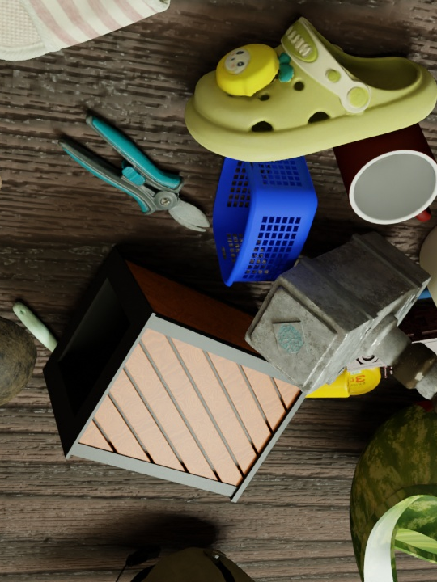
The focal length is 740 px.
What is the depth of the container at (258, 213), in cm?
61.5
